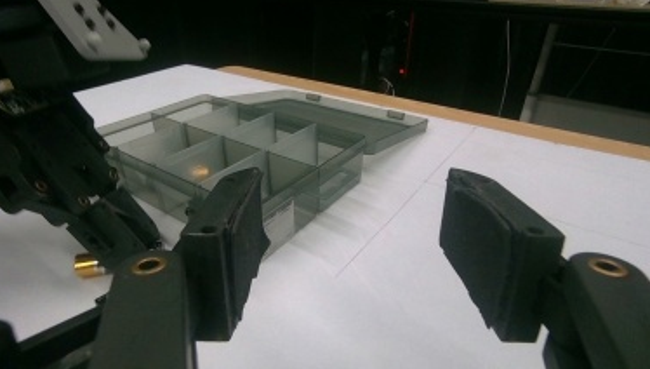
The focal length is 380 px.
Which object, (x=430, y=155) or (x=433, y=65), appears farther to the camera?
(x=433, y=65)

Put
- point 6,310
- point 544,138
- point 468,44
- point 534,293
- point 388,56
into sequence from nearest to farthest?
point 534,293 < point 6,310 < point 544,138 < point 468,44 < point 388,56

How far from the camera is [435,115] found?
493mm

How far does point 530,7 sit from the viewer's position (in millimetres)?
1030

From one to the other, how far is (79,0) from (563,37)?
5.675ft

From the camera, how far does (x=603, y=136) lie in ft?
4.658

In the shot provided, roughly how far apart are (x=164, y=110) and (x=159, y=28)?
0.921 meters

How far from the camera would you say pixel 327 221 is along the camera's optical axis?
272mm

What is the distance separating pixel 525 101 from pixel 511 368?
5.334 feet

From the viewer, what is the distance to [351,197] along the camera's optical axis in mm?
300

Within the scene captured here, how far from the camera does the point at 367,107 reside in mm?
477

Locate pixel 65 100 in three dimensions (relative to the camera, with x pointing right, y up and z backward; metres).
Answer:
(-0.148, 0.048, -0.213)

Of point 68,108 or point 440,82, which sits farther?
point 440,82

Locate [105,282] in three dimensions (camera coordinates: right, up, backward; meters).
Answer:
(-0.128, -0.057, -0.218)

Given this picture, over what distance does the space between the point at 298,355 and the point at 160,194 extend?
15.7 centimetres

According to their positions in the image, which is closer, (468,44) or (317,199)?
(317,199)

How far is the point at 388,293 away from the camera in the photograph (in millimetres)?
213

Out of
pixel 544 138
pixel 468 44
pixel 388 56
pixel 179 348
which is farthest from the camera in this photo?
pixel 388 56

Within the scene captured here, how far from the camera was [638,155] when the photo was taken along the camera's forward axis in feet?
1.318

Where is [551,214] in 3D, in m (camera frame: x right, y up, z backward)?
(0.168, -0.023, -0.280)

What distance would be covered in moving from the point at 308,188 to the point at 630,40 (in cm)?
167.3

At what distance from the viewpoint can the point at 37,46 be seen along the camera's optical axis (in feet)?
0.520

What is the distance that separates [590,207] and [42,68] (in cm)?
35.4
